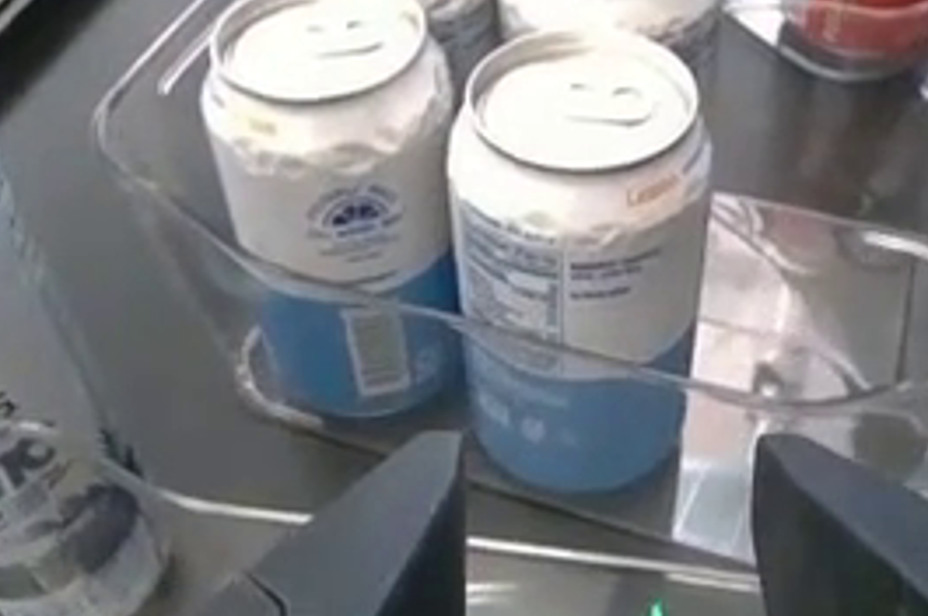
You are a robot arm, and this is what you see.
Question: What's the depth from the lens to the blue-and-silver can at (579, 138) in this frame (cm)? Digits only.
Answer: 26.3

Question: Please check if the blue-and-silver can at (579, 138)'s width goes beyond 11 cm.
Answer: No

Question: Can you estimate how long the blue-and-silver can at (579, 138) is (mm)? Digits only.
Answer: 131

